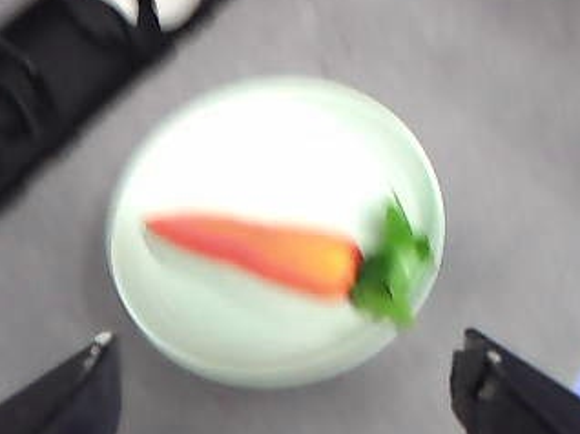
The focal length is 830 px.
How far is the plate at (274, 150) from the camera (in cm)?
51.8
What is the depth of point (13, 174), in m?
0.55
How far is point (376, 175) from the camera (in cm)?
52.0
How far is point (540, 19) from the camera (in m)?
0.57
